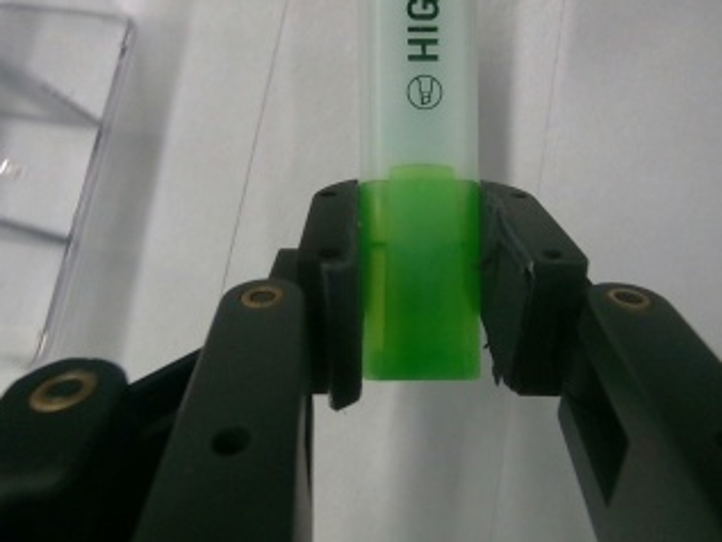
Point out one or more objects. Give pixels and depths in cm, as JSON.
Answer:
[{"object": "green highlighter", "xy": [420, 169], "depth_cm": 8.8}]

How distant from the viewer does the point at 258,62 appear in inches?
6.69

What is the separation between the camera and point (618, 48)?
153 millimetres

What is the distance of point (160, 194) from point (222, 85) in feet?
0.140

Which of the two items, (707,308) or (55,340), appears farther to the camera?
(55,340)

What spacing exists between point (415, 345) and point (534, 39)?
0.395 ft

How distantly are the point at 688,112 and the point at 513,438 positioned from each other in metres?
0.112

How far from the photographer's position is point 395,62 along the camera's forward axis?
90mm

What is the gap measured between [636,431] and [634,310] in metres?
0.022

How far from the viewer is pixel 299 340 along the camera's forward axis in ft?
0.229

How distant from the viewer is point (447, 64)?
9.1cm

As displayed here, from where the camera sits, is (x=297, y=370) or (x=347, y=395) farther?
(x=347, y=395)

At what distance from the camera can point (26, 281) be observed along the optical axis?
0.554 ft

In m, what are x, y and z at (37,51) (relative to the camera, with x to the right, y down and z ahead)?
(-0.116, -0.079, 0.182)

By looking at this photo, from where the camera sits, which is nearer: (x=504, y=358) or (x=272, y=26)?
(x=504, y=358)

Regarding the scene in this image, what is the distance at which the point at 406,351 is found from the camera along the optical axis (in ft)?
0.295

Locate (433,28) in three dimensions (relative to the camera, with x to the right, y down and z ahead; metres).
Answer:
(0.013, -0.045, 0.090)

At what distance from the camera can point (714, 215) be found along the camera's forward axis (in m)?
0.140
